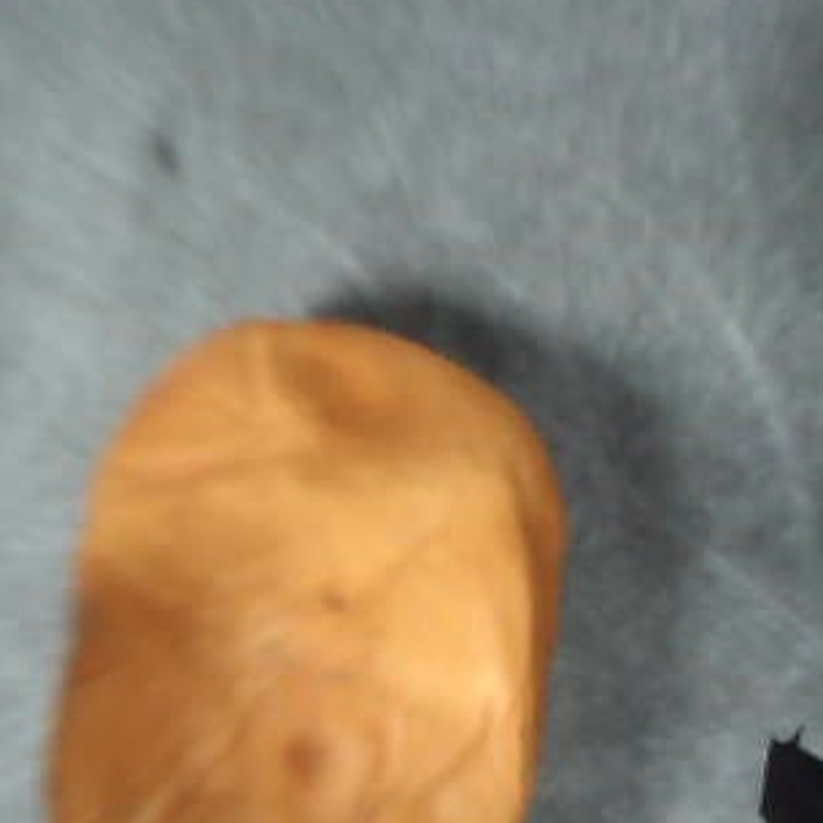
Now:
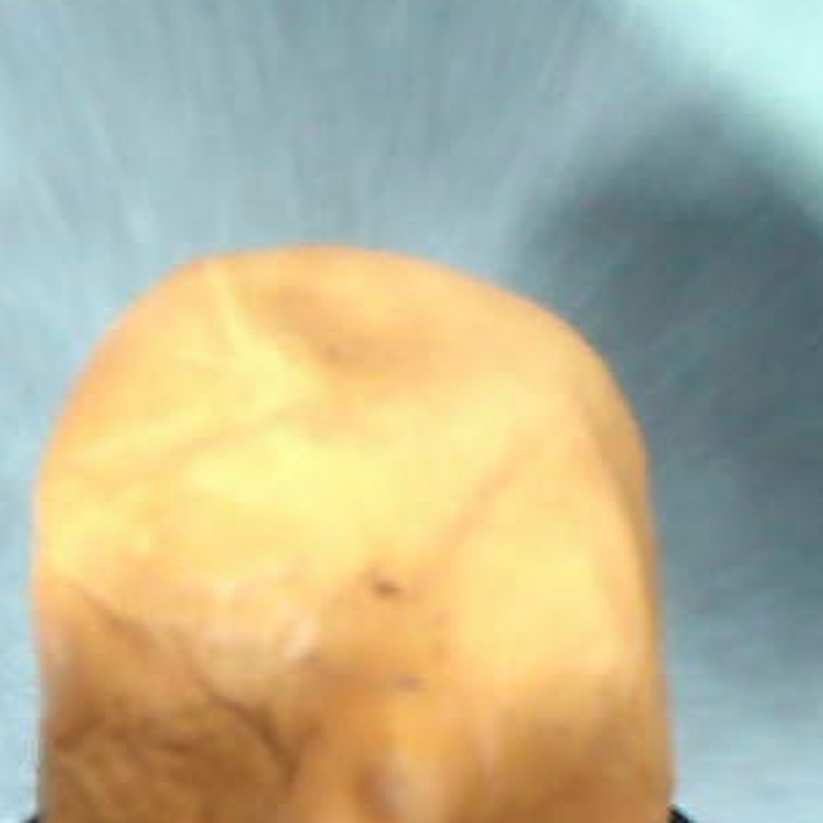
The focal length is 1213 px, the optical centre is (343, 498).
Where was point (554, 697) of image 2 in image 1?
moved
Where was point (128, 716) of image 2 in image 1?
moved
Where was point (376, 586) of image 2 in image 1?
moved
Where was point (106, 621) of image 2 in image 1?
moved
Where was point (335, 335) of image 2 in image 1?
moved
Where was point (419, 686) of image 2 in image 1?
moved
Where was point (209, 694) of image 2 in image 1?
moved
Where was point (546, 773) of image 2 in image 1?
moved
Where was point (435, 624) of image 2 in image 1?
moved
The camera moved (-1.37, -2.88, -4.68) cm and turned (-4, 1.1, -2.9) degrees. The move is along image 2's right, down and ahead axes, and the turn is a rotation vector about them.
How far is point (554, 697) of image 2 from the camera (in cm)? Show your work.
Same point in image 1: it moved, so can't triangulate
Estimated depth ≈ 7.8 cm
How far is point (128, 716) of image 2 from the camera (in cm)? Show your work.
Same point in image 1: it moved, so can't triangulate
Estimated depth ≈ 7.7 cm
